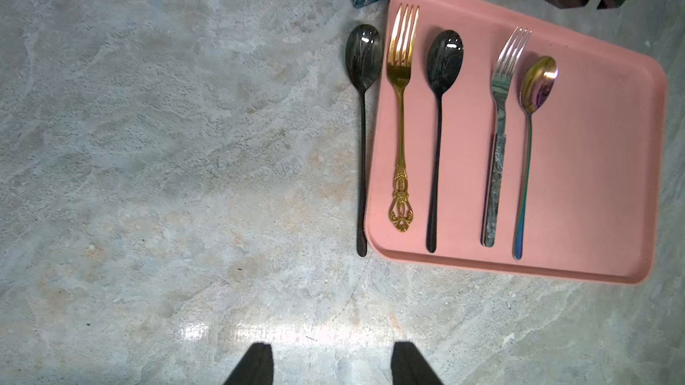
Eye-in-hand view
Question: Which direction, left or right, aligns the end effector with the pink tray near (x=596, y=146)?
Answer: right

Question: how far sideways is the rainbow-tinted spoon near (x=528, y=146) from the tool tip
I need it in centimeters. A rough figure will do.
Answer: right: 23 cm

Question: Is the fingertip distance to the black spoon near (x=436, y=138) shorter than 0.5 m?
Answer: yes

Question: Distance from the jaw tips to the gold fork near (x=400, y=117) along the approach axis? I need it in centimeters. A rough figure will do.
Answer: 22 cm

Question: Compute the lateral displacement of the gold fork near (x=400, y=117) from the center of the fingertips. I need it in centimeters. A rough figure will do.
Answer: right: 7 cm

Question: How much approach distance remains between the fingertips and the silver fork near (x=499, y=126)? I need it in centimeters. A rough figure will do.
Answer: 24 cm

